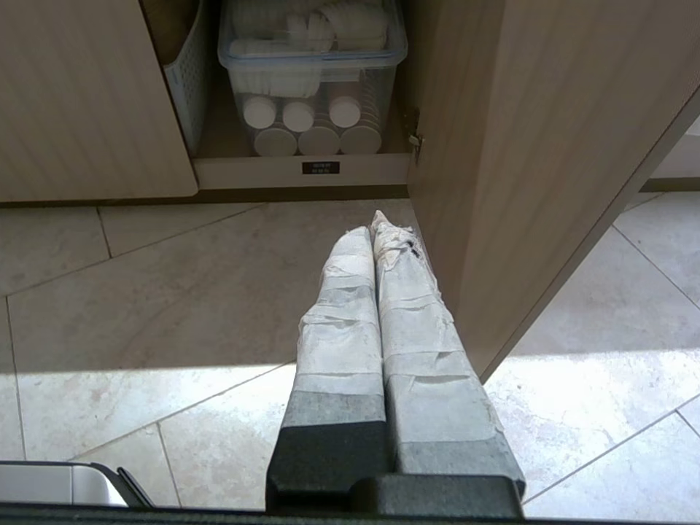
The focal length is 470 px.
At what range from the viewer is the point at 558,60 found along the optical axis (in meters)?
0.399

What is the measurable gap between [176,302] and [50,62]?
0.419 m

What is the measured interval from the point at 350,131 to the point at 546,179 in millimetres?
505

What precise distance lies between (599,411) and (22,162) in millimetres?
1062

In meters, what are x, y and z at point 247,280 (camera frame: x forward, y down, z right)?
(0.864, 0.034, -0.191)

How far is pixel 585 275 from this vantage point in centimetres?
89.4

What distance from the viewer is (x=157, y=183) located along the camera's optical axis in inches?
34.60

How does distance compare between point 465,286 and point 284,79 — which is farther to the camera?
point 284,79

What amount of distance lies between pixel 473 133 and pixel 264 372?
480 millimetres

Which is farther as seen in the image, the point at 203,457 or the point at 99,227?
the point at 99,227

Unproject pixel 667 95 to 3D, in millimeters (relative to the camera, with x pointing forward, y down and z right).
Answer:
(296, -104, 198)

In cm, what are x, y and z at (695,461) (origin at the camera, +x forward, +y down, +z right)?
(70.7, 29.8, 51.6)

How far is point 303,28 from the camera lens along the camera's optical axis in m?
0.808

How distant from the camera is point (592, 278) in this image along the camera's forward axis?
0.890 m

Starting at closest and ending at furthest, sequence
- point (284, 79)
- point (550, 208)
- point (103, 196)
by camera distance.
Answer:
point (550, 208) < point (284, 79) < point (103, 196)

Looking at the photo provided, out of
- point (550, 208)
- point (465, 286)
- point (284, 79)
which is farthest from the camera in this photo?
point (284, 79)

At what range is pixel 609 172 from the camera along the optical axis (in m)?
0.354

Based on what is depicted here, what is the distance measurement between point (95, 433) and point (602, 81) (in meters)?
0.780

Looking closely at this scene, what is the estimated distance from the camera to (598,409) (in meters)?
0.745

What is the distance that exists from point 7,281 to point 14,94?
35.0cm

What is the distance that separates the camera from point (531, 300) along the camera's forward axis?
497 millimetres

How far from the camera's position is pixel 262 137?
881 mm

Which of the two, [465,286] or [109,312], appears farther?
[109,312]
